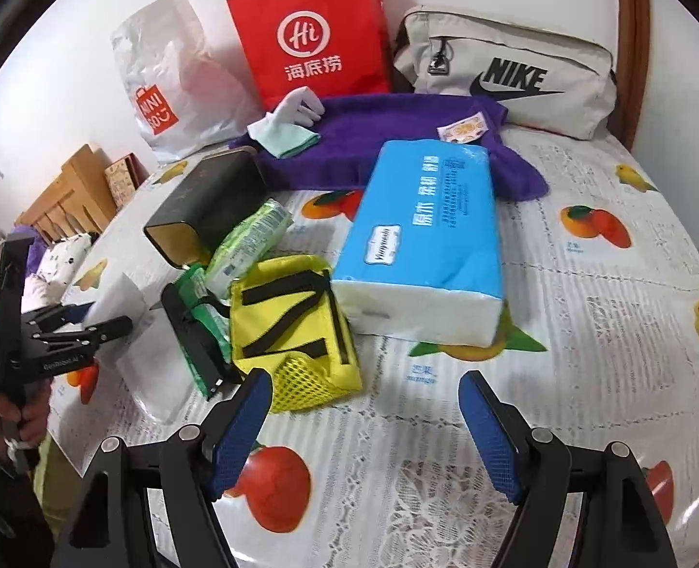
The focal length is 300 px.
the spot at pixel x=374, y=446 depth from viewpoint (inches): 5.7
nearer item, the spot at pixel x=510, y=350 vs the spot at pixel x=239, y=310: spot at pixel x=510, y=350
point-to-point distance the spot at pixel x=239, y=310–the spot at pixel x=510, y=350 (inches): 6.9
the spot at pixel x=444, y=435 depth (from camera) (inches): 5.5
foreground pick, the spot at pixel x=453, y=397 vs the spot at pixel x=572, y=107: spot at pixel x=453, y=397
